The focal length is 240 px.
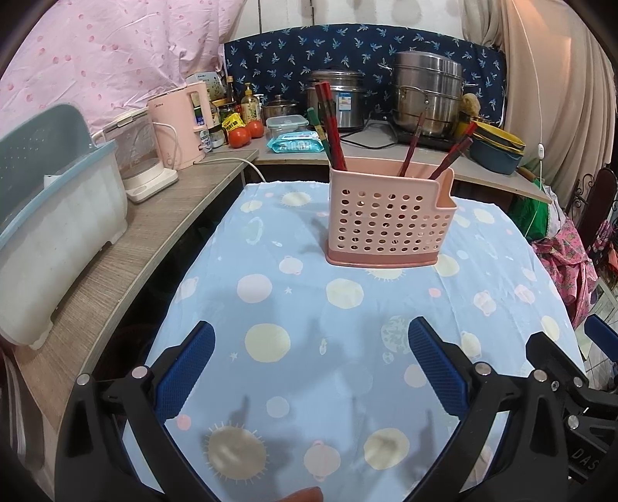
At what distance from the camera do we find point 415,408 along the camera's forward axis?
0.620 ft

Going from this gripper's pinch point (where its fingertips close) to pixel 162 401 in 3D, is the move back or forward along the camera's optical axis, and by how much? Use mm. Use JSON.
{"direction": "back", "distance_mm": 75}

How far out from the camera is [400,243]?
0.317m

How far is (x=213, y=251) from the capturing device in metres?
0.374

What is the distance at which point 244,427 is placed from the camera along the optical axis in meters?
0.182

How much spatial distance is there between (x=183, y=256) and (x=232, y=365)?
244 mm

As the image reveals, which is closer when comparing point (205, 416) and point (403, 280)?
point (205, 416)

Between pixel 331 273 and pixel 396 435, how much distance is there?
22.9 cm

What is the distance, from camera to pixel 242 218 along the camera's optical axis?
43.8cm

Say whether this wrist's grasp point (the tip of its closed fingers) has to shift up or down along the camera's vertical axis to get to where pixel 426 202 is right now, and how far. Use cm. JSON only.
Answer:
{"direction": "up", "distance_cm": 9.6}

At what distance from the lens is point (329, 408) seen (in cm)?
19.9

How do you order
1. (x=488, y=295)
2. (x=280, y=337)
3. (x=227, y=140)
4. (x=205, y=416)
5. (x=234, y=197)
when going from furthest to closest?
(x=227, y=140), (x=234, y=197), (x=488, y=295), (x=280, y=337), (x=205, y=416)

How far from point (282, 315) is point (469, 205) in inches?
19.98

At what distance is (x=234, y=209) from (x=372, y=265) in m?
0.302

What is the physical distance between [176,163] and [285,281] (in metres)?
0.516

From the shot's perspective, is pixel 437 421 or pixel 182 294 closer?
pixel 437 421

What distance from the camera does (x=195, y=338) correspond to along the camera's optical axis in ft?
0.295

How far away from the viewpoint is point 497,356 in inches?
8.37

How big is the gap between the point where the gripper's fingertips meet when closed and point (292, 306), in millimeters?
169

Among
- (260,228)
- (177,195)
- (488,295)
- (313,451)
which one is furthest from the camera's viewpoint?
(177,195)

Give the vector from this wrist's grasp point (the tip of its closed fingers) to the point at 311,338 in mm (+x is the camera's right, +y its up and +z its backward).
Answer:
(2, -66, -131)

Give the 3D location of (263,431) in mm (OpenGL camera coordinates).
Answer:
(-45, -177, -180)

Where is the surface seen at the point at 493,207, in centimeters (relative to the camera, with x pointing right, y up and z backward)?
(49.1, 11.3, -48.7)

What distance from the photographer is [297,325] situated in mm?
273

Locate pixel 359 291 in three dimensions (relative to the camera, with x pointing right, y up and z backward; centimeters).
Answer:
(6.6, -5.5, -30.8)

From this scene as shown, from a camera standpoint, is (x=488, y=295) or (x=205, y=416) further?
(x=488, y=295)

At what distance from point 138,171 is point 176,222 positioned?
0.253m
